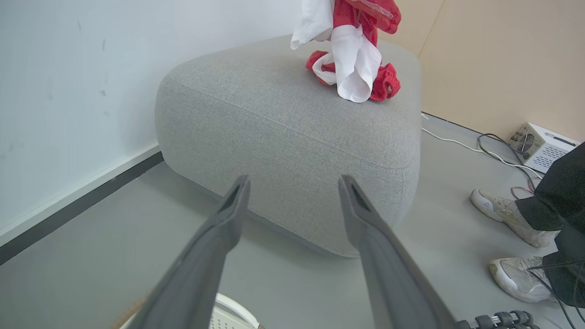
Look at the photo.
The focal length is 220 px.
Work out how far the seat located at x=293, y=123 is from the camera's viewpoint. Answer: Roughly 38.2 centimetres from the viewpoint.
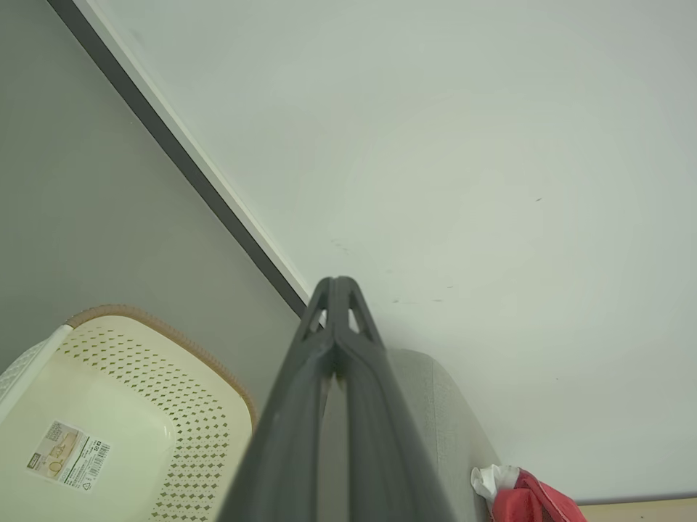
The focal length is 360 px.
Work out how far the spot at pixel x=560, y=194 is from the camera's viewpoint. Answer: Roughly 63.4 centimetres from the viewpoint.
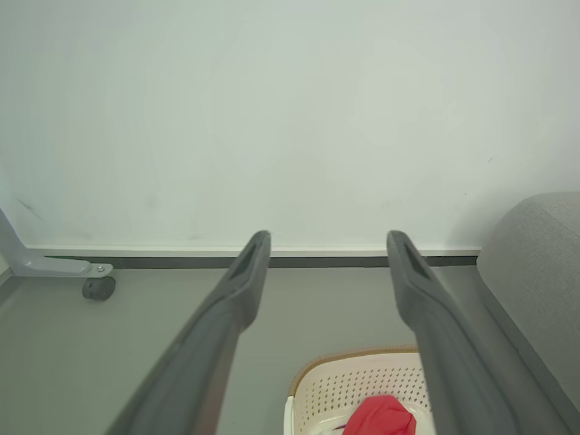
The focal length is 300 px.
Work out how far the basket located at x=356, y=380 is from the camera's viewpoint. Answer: Roughly 48.2 centimetres from the viewpoint.
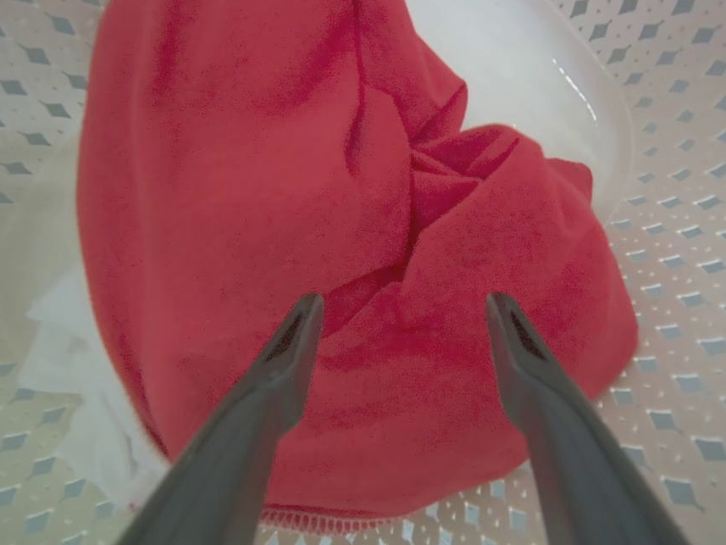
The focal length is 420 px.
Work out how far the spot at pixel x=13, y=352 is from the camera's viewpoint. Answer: Roughly 15.4 centimetres from the viewpoint.
